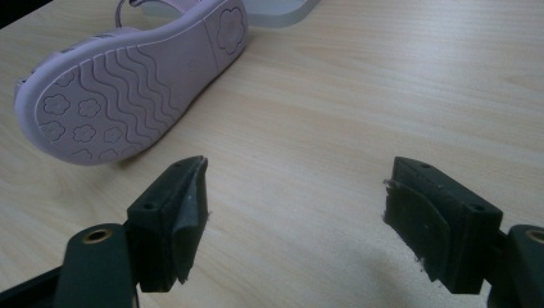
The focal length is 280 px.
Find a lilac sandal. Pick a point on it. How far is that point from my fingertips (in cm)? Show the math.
Where the fingertips would meet: at (293, 170), depth ≈ 11.2 cm
Lilac sandal: at (107, 94), depth ≈ 15.6 cm
Forward = object depth - fingertip depth = 15.6 - 11.2 = 4.4 cm
Right of the fingertips ≈ -10.1 cm
Down from the fingertips ≈ -4.0 cm
Distance = sqrt(forward^2 + right^2 + down^2) = sqrt(4.4^2 + (-10.1)^2 + (-4.0)^2) = 11.7 cm
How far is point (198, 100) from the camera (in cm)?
21.8
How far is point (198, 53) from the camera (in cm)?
19.8
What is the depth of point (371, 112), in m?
0.173
